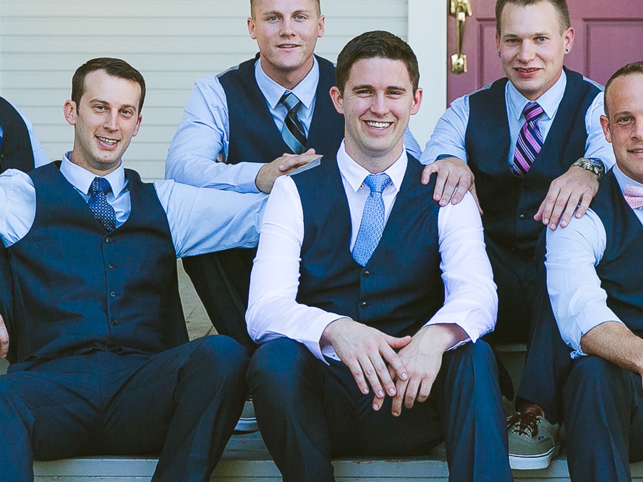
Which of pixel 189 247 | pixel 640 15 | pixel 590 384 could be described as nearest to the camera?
pixel 590 384

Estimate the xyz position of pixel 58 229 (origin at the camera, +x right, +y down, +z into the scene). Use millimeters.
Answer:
(-632, -28, 3015)

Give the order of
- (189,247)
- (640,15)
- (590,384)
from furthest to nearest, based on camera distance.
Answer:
(640,15)
(189,247)
(590,384)

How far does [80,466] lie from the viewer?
3019mm

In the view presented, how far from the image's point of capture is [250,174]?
3362 mm

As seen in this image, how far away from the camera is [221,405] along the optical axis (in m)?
2.80

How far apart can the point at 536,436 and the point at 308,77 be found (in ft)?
4.21

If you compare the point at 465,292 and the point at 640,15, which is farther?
the point at 640,15

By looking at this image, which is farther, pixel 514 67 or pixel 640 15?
pixel 640 15

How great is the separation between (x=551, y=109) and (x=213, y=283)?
1.02m

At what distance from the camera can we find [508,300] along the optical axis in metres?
3.26

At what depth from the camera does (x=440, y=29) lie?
5.31 metres

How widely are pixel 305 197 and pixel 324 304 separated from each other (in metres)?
0.26

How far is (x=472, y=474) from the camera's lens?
261 cm

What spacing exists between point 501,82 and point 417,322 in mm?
855

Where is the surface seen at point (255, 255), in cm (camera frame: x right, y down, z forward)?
(-16, 4, 310)

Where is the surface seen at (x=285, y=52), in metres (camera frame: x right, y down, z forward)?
(-0.10, -0.53, 3.49)

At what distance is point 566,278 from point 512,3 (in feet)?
2.82

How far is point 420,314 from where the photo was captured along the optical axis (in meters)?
2.98

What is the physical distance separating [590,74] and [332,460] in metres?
2.88

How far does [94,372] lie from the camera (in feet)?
9.76

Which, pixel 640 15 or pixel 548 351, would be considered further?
pixel 640 15

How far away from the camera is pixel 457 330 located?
279 centimetres
